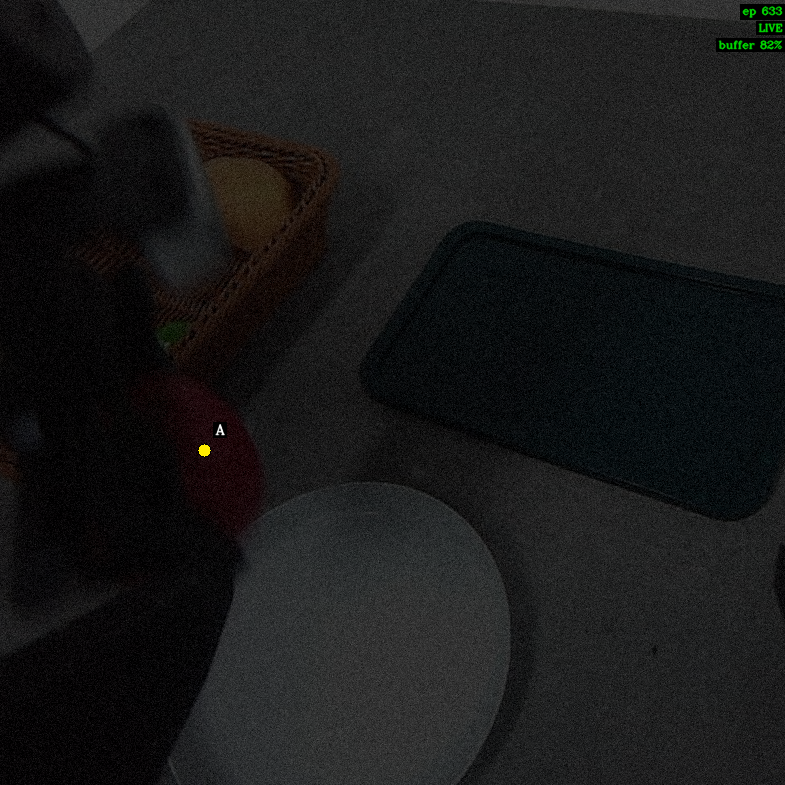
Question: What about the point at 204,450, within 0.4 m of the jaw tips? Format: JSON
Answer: {"value": true}

